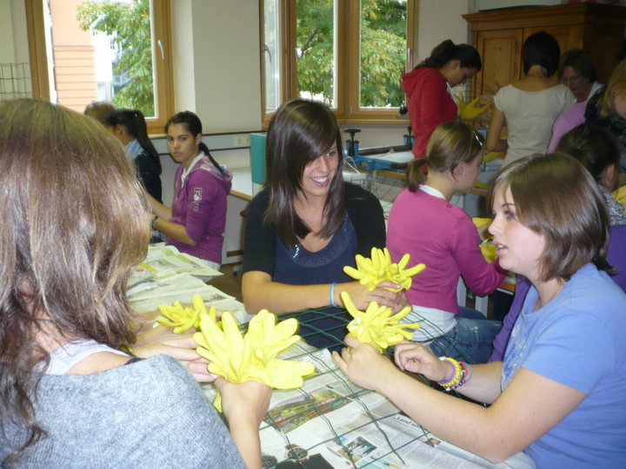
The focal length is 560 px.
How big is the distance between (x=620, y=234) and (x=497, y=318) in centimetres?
99

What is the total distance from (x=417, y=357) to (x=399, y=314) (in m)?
0.15

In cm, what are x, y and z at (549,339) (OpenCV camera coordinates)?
(41, 18, 98)

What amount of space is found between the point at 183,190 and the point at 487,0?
11.4ft

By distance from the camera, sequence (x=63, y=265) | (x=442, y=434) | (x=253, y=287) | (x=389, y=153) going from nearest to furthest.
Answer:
1. (x=63, y=265)
2. (x=442, y=434)
3. (x=253, y=287)
4. (x=389, y=153)

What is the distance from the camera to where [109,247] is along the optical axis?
0.64 metres

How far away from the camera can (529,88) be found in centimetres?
309

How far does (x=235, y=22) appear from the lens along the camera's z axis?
446 cm

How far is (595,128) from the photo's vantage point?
1751 mm

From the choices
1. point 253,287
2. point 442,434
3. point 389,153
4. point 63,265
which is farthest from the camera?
point 389,153

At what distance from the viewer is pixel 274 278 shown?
5.48 feet

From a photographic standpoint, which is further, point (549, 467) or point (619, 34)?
point (619, 34)

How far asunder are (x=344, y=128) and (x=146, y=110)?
189 centimetres

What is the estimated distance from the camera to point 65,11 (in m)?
4.04

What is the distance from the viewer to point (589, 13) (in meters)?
4.02

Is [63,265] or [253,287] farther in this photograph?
[253,287]

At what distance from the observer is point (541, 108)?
3072mm

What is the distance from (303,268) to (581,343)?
84 centimetres

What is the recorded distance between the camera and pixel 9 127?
0.59 meters

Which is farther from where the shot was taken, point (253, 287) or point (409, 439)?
point (253, 287)

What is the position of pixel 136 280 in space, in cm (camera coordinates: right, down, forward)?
(-60, 16, 192)

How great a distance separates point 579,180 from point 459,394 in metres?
0.59

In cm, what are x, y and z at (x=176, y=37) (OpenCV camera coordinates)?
(-108, -155, 445)
